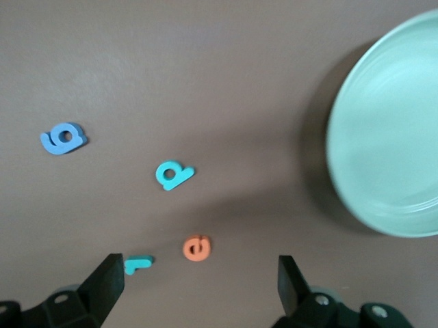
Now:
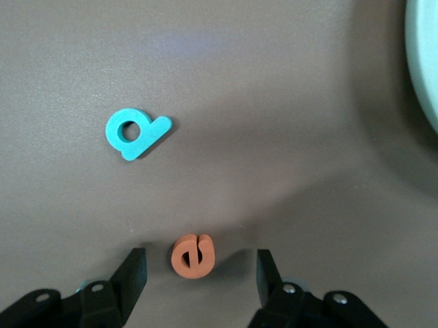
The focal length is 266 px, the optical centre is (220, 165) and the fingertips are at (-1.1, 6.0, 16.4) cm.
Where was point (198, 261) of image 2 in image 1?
[200, 251]
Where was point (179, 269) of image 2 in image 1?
[188, 255]
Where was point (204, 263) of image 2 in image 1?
[204, 252]
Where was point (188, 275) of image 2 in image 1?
[193, 259]
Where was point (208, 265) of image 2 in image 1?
[206, 253]
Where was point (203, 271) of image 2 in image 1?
[203, 257]
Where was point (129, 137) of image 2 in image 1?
[168, 177]
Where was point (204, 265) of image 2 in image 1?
[203, 253]
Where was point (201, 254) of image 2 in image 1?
[202, 247]
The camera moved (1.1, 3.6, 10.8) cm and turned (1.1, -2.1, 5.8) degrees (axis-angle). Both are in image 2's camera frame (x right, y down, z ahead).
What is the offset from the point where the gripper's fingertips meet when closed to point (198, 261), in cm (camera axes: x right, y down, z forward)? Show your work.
Match in image 1: (200, 251)
Lens distortion: small, but there's too little parallax to triangulate reliably
Depth ≈ 15.9 cm
Right of the camera = (x - centre x) × depth / focal length = (198 - 220) × 15.9 / 266 = -1.3 cm
Down from the camera = (y - centre y) × depth / focal length = (261 - 165) × 15.9 / 266 = 5.7 cm
From the fingertips = (right, down, depth) - fingertips = (-1.3, 5.7, 15.9) - (-1.1, 6.0, 16.4) = (-0.2, -0.3, -0.5) cm
Would the fingertips close on that exact spot? yes
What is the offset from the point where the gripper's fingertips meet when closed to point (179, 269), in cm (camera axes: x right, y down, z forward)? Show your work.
Match in image 1: (188, 255)
Lens distortion: small
Without the rotation = (188, 255) rotated by (-1.1, 2.1, -5.8) degrees = (207, 263)
Disparity in x = 207 - 179 = 28 px
Pixels from centre = 207 - 220 = -13 px
Depth = (focal length × move right - pixels from centre × move ahead) / disparity = (266 × 1.1 - (-13) × 10.8) / 28 = (292.6 - (-140.4)) / 28 = 433 / 28 = 15.5 cm
Right of the camera = (x - centre x) × depth / focal length = (179 - 220) × 15.5 / 266 = -2.4 cm
Down from the camera = (y - centre y) × depth / focal length = (269 - 165) × 15.5 / 266 = 6.1 cm
From the fingertips = (right, down, depth) - fingertips = (-2.4, 6.1, 15.5) - (-1.1, 6.0, 16.4) = (-1.3, 0.1, -0.9) cm
Would the fingertips close on that exact spot? yes
